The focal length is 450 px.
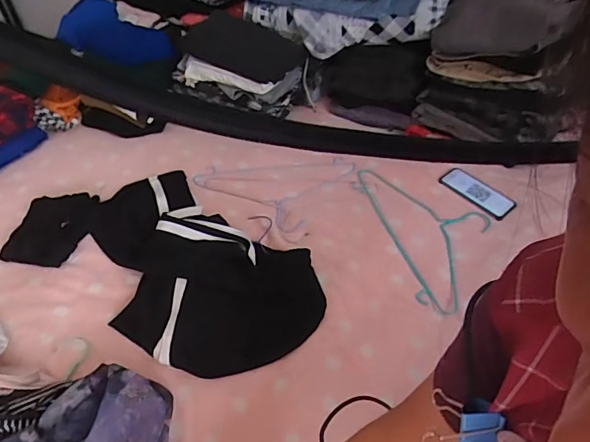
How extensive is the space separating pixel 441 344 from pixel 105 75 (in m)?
1.089

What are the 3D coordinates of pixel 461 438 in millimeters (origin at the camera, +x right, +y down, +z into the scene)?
(108, 140, 289)

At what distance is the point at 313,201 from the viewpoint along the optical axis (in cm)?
102.6

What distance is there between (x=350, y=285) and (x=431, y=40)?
0.601m

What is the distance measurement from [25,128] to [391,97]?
0.962 m

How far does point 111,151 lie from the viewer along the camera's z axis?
115.1 cm

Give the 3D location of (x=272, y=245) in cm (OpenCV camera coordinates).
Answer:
(-4.6, 5.2, 93.4)

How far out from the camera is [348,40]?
108.8 centimetres

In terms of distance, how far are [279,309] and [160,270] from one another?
0.236 meters

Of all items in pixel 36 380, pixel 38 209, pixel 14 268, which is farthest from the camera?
pixel 38 209

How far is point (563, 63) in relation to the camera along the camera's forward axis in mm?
915

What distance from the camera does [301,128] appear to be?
1.229 meters

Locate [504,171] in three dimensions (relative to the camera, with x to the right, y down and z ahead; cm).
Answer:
(49.8, -11.8, 106.3)

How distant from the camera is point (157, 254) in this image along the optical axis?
86.2 cm

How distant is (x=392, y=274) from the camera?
2.871ft

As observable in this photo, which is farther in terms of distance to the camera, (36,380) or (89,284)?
(89,284)

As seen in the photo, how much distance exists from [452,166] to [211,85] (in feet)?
2.090

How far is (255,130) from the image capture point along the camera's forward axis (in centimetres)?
122.6

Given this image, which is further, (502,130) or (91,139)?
(91,139)

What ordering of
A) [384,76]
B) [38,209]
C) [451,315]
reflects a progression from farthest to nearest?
1. [384,76]
2. [38,209]
3. [451,315]

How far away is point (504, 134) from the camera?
3.419 ft

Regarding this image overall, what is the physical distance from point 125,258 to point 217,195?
0.831 feet

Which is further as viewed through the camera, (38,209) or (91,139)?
(91,139)
